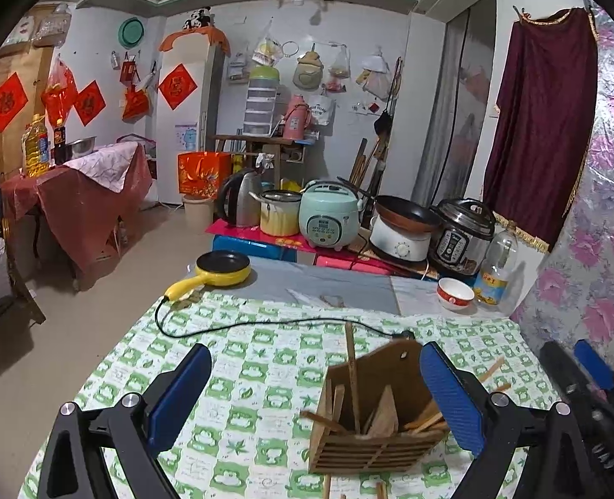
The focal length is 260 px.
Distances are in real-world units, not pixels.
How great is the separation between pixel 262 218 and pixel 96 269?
50.97 inches

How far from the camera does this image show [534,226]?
61.9cm

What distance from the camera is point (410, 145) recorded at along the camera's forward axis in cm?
197.4

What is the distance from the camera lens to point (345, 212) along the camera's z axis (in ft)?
2.74

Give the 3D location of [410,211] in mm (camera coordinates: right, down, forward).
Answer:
(392, -149, 926)

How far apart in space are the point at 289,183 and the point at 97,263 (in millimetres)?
1588

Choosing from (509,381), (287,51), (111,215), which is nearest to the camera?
(509,381)

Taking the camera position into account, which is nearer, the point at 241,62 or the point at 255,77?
the point at 255,77

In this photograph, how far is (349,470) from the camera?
0.23 meters

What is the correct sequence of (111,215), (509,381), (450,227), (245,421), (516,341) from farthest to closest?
(111,215), (450,227), (516,341), (509,381), (245,421)

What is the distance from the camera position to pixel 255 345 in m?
0.46

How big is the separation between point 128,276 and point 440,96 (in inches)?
105.98

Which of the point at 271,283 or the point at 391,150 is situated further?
the point at 391,150

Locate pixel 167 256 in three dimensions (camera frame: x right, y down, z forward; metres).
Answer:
(-0.948, 0.030, 1.589)

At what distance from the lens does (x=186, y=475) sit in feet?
0.66

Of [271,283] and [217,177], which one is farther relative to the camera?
[217,177]

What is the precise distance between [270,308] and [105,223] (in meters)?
1.41

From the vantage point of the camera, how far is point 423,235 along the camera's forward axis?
82.8 cm

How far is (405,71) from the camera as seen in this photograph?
168.7 centimetres

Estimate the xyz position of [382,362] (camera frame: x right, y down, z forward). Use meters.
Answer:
(0.077, 0.113, 0.236)

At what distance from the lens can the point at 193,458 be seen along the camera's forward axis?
22.9cm

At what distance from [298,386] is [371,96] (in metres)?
2.33

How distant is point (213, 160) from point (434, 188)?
1.84 m
